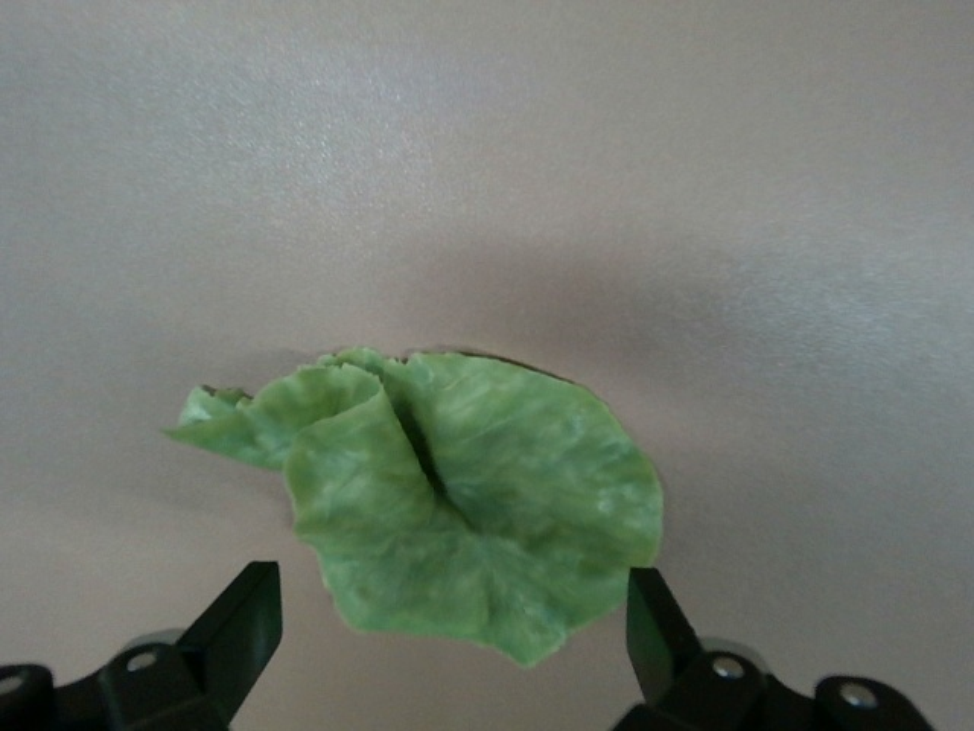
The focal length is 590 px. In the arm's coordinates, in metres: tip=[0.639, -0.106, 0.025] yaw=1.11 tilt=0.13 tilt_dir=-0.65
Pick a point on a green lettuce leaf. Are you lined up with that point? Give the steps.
Green lettuce leaf: at (475, 501)
Spot straight below the gripper: (461, 548)
Offset right in the picture ~ 0.005 m
Offset up in the picture ~ 0.016 m
Picture right, in the arm's axes = (cos(yaw), sin(yaw)) = (cos(1.11), sin(1.11)) = (0.445, 0.896)
Picture up, in the arm's axes = (-sin(yaw), cos(yaw)) = (-0.896, 0.445)
Move = offset right * picture right + offset up * picture up = 0.005 * (0.445, 0.896) + 0.016 * (-0.896, 0.445) = (-0.012, 0.012) m
Target = tip + move = (0.639, -0.106) + (-0.012, 0.012) = (0.627, -0.094) m
Distance to move = sqrt((-0.012)**2 + 0.012**2) = 0.017 m
Lined up (within 0.02 m)? 0.017 < 0.02, so yes
